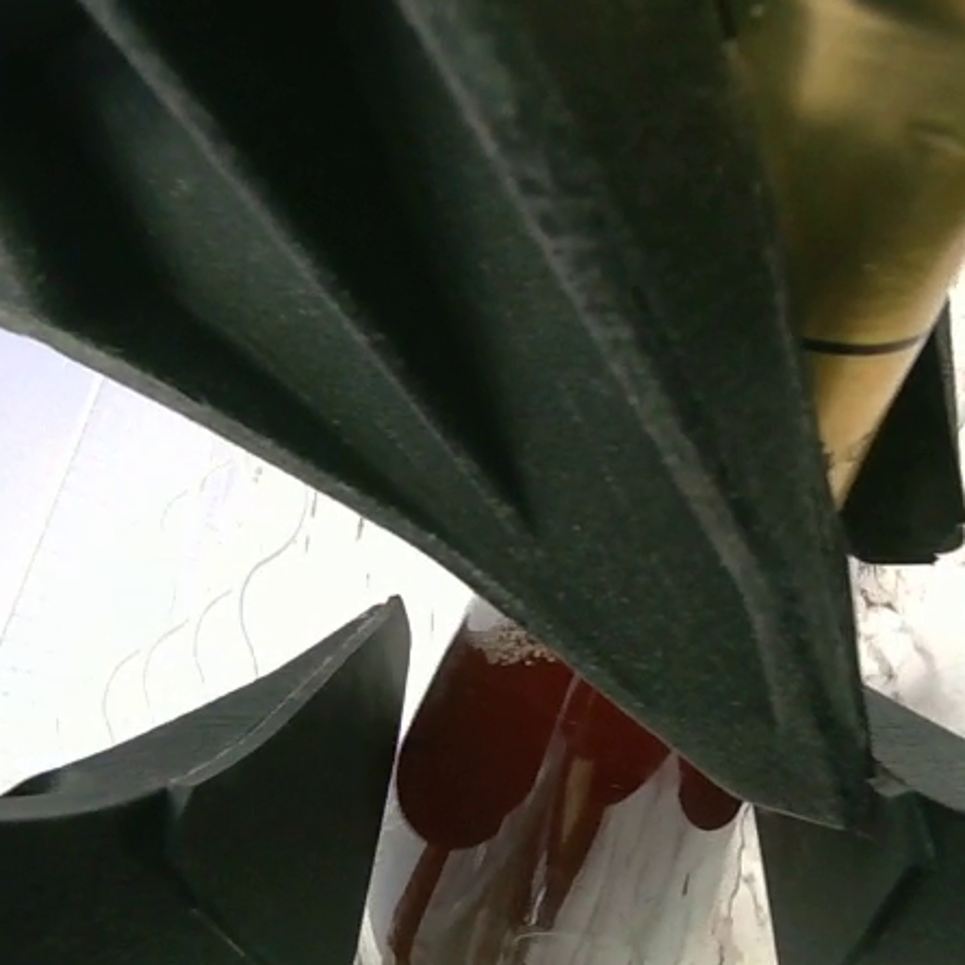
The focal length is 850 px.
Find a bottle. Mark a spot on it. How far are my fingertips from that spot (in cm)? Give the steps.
Where the fingertips would meet: at (569, 628), depth ≈ 14.9 cm
Bottle: at (554, 846), depth ≈ 11.6 cm
Forward = object depth - fingertip depth = 11.6 - 14.9 = -3.3 cm
Right of the fingertips ≈ -0.1 cm
Down from the fingertips ≈ 2.6 cm
Total distance = √(forward² + right² + down²) = √((-3.3)² + (-0.1)² + 2.6²) = 4.2 cm
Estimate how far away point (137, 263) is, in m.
0.072
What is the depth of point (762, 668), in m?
0.067
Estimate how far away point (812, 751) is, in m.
0.072
